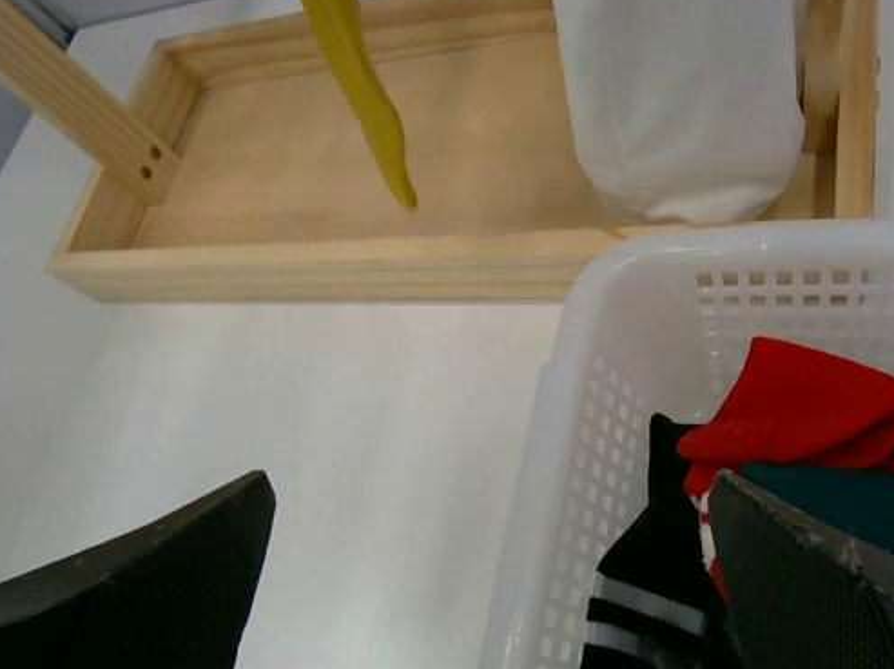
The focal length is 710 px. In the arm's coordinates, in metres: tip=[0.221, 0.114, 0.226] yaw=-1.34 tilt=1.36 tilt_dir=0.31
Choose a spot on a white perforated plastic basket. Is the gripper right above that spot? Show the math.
White perforated plastic basket: at (664, 312)
Where the gripper would land: (637, 612)
Offset right in the picture ≈ 0.028 m
Offset up in the picture ≈ 0.119 m
Picture right, in the arm's axes = (cos(yaw), sin(yaw)) = (cos(-1.34), sin(-1.34)) = (0.229, -0.973)
Picture up, in the arm's axes = (-sin(yaw), cos(yaw)) = (0.973, 0.229)
Move = offset right · picture right + offset up · picture up = 0.028 · (0.229, -0.973) + 0.119 · (0.973, 0.229) = (0.122, 0.000) m
New position = tip + move = (0.221, 0.114) + (0.122, 0.000) = (0.343, 0.114) m
Length of the move = √(0.122² + 0.000²) = 0.122 m
Lined up (within 0.02 m)? 0.122 ≥ 0.02, so no
